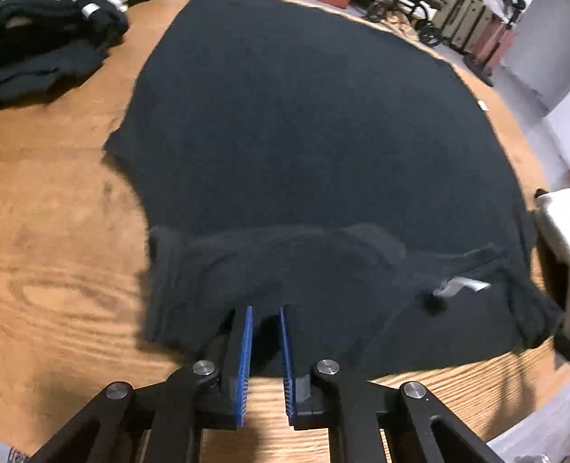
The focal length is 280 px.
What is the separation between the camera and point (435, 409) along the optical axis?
0.170ft

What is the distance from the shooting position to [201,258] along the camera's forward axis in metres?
0.11

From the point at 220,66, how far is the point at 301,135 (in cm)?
7.9

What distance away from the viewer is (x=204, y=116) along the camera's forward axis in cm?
14.0

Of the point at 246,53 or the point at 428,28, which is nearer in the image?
the point at 246,53

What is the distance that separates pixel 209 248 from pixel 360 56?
0.23 m

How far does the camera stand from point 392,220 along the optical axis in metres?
0.15

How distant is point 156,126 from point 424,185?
0.542 feet

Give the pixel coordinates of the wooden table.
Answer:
[17,221]

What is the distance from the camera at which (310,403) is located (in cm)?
6.2

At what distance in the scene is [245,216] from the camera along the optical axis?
124 mm

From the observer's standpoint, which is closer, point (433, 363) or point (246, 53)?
point (433, 363)

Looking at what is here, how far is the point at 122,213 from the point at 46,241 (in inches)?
1.77

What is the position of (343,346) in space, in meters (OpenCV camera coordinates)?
(0.027, 0.051, 0.114)

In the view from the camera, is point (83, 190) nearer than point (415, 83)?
Yes

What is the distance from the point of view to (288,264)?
12.0cm

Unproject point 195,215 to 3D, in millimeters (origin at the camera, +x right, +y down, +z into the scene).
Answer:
(-39, -7, 119)

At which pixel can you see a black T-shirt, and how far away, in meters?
[303, 125], 0.157 meters

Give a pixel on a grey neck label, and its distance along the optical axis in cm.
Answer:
(456, 287), 13.7 cm

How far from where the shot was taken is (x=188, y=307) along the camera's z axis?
0.10 meters
